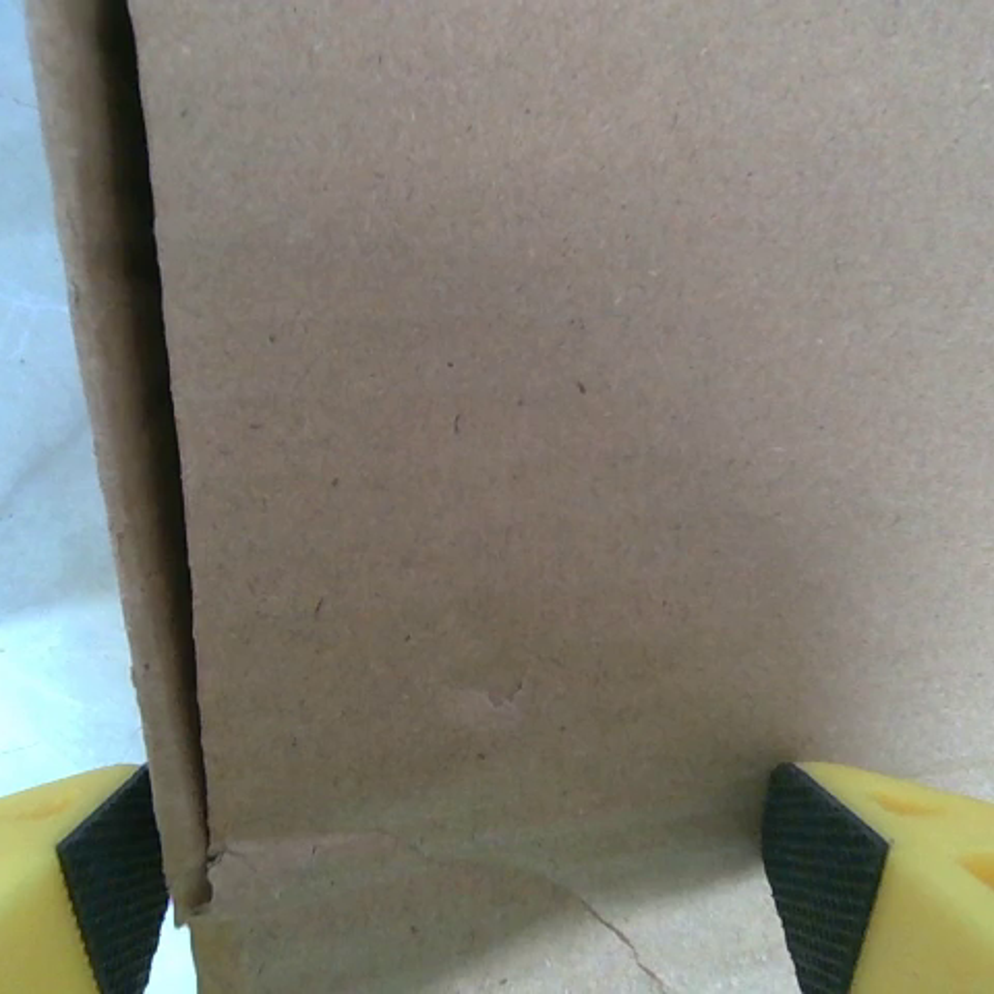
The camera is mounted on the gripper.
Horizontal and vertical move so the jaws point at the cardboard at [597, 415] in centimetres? right 1 cm, then up 4 cm
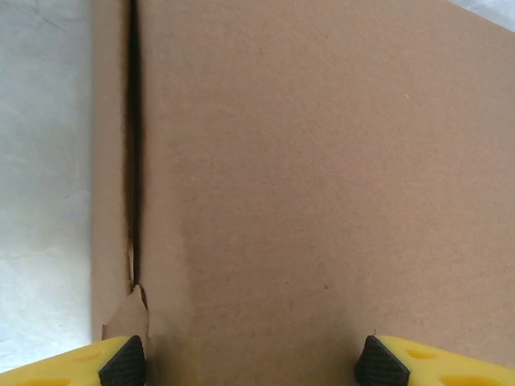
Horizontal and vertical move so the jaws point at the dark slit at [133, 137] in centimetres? left 4 cm, then up 5 cm
